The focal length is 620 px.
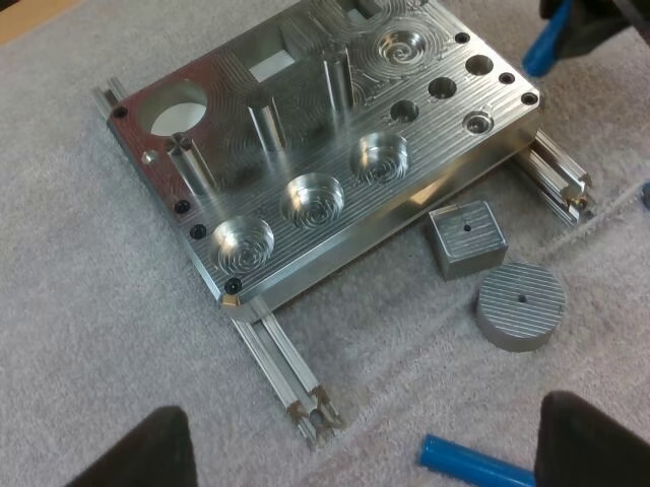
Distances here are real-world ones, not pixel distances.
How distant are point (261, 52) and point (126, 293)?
8.00 inches

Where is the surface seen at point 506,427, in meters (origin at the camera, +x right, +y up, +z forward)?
(0.100, -0.102, 0.368)

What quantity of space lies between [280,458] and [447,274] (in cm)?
15.5

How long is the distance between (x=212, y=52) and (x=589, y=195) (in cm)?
28.4

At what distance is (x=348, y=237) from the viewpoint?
0.38m

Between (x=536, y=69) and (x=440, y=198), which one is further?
(x=440, y=198)

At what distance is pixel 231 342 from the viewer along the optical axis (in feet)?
1.35

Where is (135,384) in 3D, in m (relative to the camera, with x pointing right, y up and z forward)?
(-0.132, -0.084, 0.406)

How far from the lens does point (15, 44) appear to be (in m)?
0.57

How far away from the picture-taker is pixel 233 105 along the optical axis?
426 millimetres

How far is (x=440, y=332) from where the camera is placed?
1.305 feet

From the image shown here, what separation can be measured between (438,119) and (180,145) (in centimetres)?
16.4

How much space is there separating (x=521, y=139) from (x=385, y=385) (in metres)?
0.19

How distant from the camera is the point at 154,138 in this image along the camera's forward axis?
42.1 centimetres

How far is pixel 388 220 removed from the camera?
0.39 m

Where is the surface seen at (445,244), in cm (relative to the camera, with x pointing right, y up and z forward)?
(6.9, 0.7, 39.3)

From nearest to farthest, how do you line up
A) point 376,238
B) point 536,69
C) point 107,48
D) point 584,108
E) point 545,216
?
point 536,69 → point 376,238 → point 545,216 → point 584,108 → point 107,48

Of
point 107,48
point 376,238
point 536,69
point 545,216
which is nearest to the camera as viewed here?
point 536,69

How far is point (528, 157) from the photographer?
422 millimetres

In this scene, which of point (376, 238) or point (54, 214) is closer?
point (376, 238)

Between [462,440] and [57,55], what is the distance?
0.47 m

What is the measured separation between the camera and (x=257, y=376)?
39.8cm

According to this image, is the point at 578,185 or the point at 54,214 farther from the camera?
the point at 54,214
